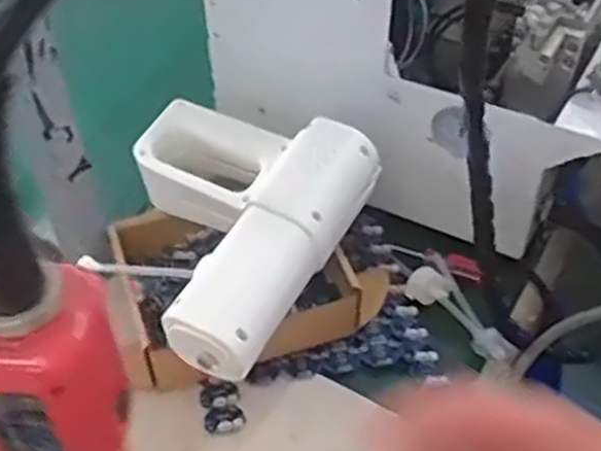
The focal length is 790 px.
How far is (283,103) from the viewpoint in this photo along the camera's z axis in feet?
2.246

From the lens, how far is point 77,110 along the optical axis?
1.288 m

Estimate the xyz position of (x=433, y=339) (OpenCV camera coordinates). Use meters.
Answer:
(0.101, 0.087, 0.614)

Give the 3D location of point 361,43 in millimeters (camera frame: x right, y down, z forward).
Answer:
(45, -137, 601)

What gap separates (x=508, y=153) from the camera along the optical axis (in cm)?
60.3

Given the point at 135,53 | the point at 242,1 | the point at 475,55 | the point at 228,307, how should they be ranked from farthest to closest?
the point at 135,53 > the point at 242,1 > the point at 228,307 > the point at 475,55

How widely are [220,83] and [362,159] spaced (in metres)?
0.177

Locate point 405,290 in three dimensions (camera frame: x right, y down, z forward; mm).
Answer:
(83, 53, 644)

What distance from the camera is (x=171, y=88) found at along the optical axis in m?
1.277

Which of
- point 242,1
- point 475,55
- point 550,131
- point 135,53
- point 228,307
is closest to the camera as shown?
point 475,55

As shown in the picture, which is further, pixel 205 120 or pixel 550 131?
pixel 205 120

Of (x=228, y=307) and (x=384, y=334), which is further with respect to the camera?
(x=384, y=334)

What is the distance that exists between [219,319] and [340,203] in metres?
0.135

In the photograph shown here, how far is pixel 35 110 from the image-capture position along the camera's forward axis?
52.0 cm

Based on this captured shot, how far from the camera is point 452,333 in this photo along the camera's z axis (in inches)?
24.25

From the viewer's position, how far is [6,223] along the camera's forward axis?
164 millimetres

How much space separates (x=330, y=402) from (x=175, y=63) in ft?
2.658

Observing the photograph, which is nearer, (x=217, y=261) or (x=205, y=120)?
(x=217, y=261)

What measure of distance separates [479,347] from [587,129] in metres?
0.176

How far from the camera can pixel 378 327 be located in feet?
2.026

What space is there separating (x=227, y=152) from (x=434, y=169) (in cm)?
16.7

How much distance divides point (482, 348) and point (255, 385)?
0.172 meters

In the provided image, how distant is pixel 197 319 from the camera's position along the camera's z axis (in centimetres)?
49.6
